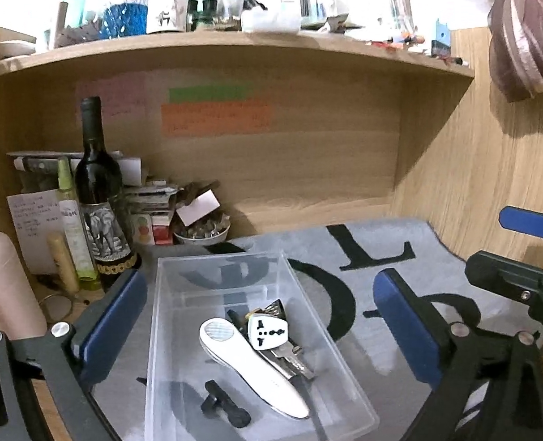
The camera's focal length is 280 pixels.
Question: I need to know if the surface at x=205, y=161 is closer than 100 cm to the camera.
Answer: yes

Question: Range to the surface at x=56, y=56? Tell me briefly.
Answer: Its depth is about 19.7 cm.

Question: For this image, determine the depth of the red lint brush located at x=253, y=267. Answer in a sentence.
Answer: The camera can't see the red lint brush from here.

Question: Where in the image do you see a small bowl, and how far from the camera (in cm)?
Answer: x=203, y=232, 46.6 cm

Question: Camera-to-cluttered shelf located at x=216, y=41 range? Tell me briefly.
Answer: I'd say 24.5 cm.

